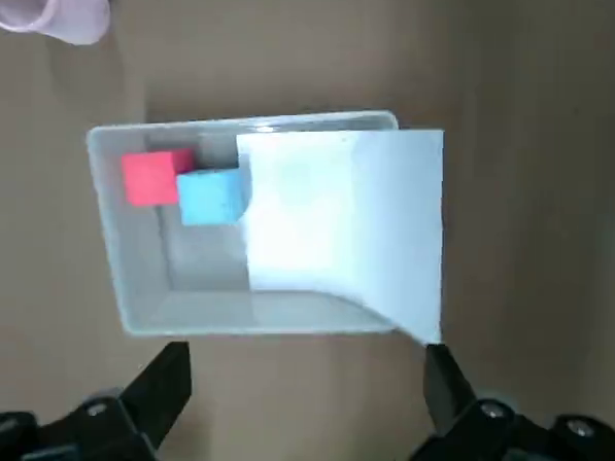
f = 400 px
Which side edge, right or left, would the blue block at 212,194 leave the frame through if it took the longest horizontal path out?

Right

Scanning the image from left to right, would you reach the red block at 156,175 before or after the gripper?

Before

Would rotating the camera to the left push the red block at 156,175 further from the centre of view?

No

